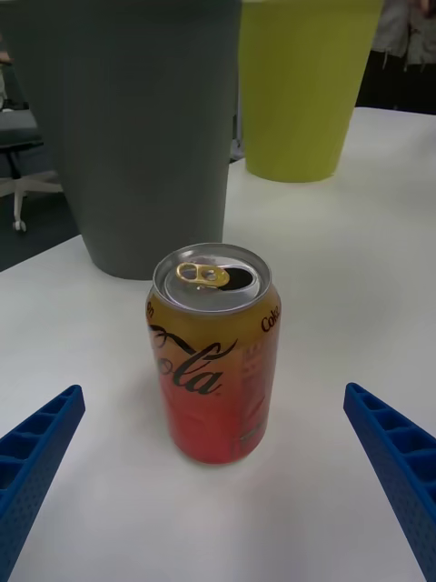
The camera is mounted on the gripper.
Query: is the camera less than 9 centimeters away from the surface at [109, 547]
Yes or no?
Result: No.
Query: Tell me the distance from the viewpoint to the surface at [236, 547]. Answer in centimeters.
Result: 19.0 centimeters.
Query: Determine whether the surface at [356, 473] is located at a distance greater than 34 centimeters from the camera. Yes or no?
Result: No.
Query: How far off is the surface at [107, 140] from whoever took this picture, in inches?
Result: 10.9 inches.
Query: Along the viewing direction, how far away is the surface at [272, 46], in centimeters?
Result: 45.3 centimeters.
